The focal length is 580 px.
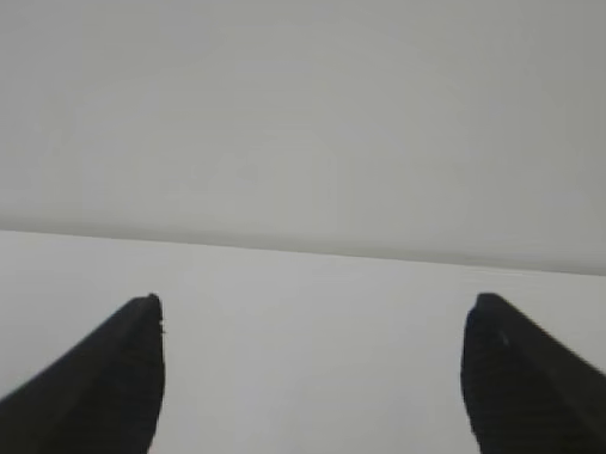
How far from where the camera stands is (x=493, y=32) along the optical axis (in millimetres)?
434

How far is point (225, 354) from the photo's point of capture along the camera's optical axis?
487mm

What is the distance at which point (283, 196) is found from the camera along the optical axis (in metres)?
0.560

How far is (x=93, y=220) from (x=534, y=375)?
1.928 ft

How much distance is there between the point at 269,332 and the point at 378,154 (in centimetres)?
18.1

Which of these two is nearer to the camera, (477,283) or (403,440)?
(403,440)

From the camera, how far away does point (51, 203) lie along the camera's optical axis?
0.611 m

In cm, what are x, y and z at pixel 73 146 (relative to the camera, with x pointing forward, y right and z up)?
(55.9, -21.7, 7.7)

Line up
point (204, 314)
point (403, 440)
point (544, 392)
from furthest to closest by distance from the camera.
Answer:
point (204, 314), point (403, 440), point (544, 392)

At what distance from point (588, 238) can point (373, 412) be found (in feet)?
0.872

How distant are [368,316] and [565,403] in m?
0.441

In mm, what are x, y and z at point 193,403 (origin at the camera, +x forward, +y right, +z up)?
(451, -82, -131)

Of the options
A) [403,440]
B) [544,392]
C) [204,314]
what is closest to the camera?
[544,392]

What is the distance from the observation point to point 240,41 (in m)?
0.465

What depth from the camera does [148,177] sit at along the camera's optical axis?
1.870 feet

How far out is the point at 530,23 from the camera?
0.426m

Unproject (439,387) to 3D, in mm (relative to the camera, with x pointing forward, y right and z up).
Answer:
(456, 104, -122)

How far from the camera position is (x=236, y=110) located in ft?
1.664

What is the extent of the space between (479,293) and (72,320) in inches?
14.23

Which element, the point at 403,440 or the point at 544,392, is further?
the point at 403,440

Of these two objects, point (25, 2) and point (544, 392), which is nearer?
point (544, 392)

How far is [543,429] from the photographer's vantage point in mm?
86

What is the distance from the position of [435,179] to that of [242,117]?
18.2 cm
